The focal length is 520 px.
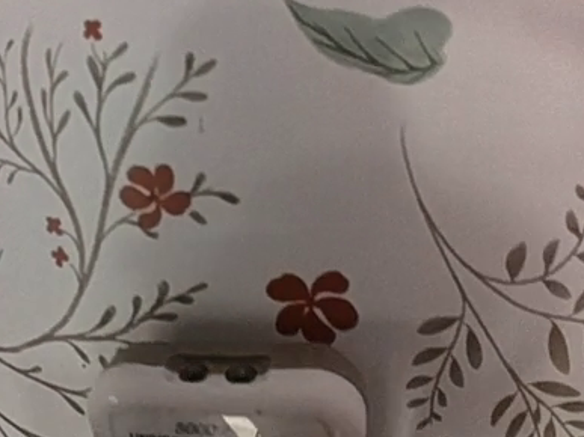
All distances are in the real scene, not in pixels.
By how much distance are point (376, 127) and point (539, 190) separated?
1.27 inches

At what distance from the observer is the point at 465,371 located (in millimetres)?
98

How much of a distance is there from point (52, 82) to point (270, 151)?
0.140 feet

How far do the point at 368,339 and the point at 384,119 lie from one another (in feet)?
0.136

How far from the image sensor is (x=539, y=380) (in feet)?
0.322

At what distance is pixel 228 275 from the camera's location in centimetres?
9.5

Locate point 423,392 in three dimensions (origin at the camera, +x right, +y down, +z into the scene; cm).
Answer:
(2.8, 3.5, 10.0)

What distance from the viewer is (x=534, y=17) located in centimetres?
7.7

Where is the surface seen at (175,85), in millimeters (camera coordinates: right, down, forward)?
(-20, -23, 85)

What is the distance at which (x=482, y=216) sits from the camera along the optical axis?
8.8 centimetres

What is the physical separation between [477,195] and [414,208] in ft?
0.039

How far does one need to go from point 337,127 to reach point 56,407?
0.091 meters

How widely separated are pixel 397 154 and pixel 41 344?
85mm

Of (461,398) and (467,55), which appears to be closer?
(467,55)

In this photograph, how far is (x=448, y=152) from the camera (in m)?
0.085

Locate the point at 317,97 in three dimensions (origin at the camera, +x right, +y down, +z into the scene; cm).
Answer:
(0.4, -2.0, 8.4)

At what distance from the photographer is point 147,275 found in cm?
9.6

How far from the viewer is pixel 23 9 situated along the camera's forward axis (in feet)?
0.266

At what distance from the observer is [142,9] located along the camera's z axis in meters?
0.081
